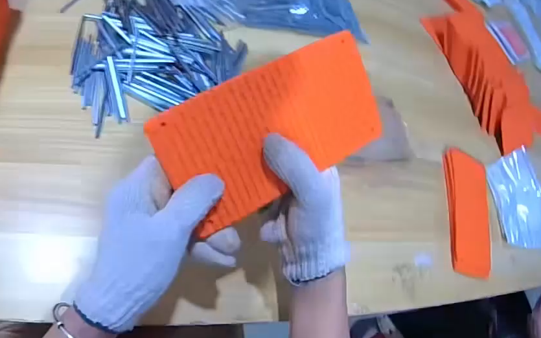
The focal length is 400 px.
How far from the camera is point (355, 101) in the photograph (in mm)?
342

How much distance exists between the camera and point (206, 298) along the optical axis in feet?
1.318

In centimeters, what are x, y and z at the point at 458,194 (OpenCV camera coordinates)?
(32.1, 3.1, 61.9)

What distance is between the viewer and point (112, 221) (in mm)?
254

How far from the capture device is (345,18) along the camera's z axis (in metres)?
0.669

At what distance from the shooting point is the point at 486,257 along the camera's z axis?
0.594m

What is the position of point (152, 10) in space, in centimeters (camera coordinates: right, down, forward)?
(-15.4, -23.1, 52.6)

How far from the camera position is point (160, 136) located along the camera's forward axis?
274mm

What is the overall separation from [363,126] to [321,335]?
18.9cm

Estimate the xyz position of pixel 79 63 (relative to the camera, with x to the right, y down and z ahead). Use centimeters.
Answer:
(-22.9, -13.9, 44.8)

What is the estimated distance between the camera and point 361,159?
1.886 ft

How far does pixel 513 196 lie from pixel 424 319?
430 mm

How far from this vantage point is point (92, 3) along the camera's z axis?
0.495 meters

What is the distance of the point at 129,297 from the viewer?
24.4 centimetres
